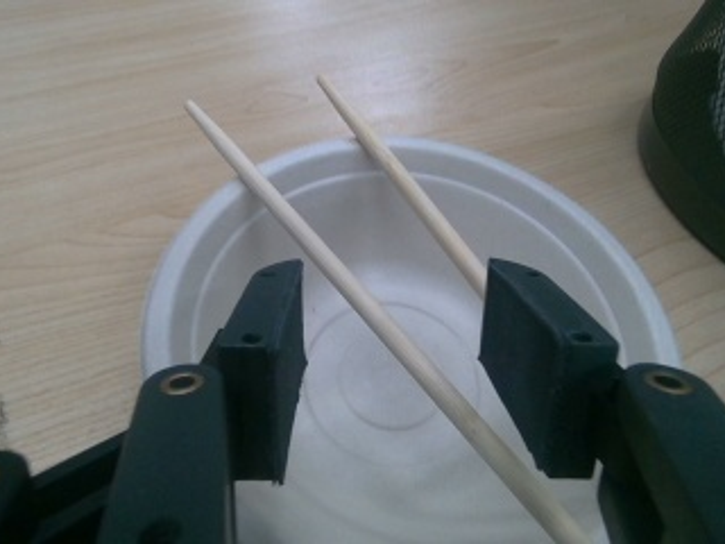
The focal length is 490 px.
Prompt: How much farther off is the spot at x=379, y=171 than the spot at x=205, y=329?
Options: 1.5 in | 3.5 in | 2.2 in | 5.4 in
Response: 1.5 in

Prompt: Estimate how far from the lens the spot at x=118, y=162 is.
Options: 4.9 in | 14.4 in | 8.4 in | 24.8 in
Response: 8.4 in

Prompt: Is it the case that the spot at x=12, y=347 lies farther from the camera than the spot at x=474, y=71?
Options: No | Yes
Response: No

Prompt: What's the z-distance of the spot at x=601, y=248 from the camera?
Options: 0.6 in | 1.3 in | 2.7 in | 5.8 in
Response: 5.8 in

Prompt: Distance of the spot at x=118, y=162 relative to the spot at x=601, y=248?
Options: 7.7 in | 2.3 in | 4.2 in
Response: 7.7 in

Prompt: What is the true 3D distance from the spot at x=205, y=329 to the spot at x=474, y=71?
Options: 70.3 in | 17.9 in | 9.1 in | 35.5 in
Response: 9.1 in

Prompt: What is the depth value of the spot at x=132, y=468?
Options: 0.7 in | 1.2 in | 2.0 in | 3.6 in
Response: 2.0 in

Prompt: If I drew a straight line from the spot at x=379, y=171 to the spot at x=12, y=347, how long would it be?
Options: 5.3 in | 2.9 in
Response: 5.3 in

